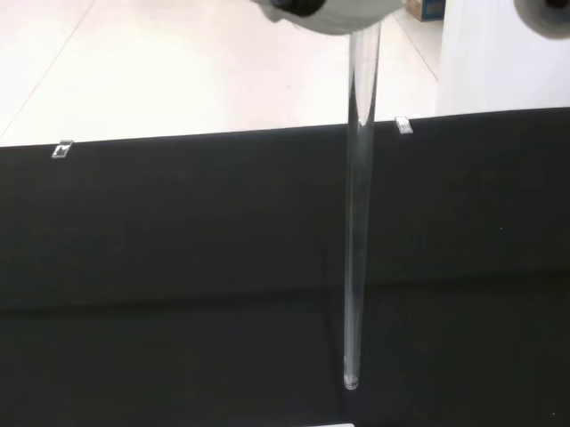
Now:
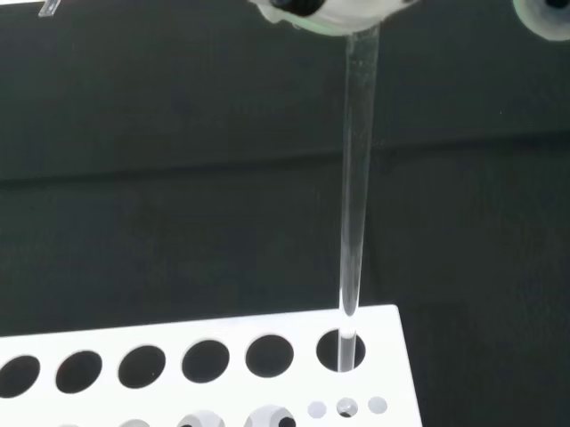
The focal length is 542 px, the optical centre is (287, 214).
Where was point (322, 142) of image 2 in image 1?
[296, 278]
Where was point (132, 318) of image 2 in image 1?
out of view
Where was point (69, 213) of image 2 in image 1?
[80, 340]
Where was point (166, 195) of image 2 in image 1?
[164, 323]
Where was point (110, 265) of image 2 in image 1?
[116, 387]
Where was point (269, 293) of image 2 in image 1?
[251, 412]
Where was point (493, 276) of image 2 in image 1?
[433, 397]
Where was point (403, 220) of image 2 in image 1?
[362, 347]
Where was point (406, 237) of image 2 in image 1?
[364, 362]
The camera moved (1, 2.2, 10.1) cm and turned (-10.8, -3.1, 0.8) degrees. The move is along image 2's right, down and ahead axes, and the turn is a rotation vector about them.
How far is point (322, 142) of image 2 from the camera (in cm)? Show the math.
Match in image 1: (296, 278)
Lens distortion: small
Corrected for the turn = (296, 278) rotated by (10.8, 3.1, -0.8) degrees = (326, 175)
Disparity in y = 175 - 142 = 33 px
Pixels from centre = 175 - 214 = -39 px
Depth = (focal length * move down - pixels from centre * move ahead) / disparity = (542 * 2.2 - (-39) * 10.1) / 33 = (1192.4 - (-393.9)) / 33 = 1586.3 / 33 = 48.1 cm
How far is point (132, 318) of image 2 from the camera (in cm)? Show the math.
Match in image 1: out of view, so can't triangulate
Depth by eye ≈ 37.2 cm
